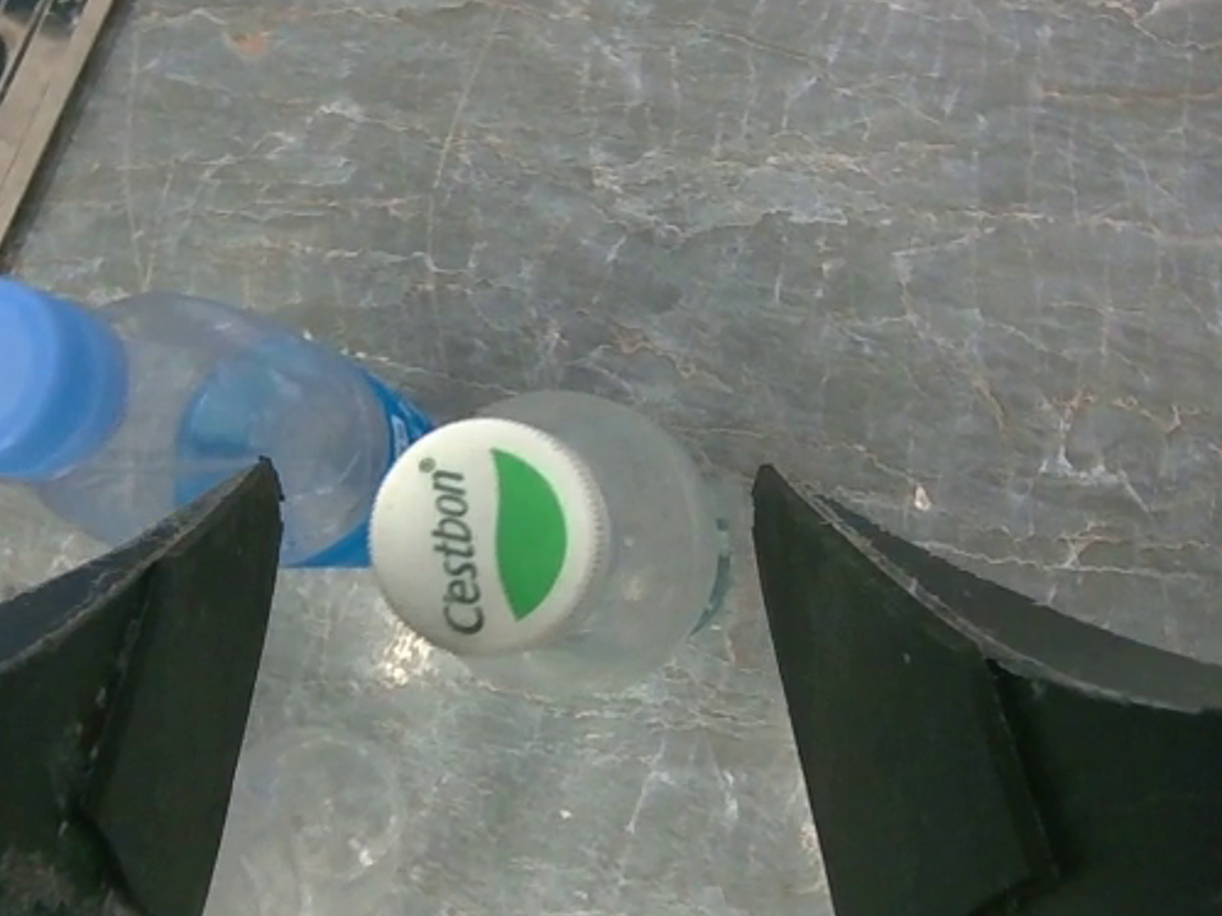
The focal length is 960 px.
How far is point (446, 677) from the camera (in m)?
0.348
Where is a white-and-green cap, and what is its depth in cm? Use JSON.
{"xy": [488, 520], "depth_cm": 12.7}
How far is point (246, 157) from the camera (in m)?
0.407
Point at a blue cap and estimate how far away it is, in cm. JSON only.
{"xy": [3, 378], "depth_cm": 15.3}
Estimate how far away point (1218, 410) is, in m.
0.318
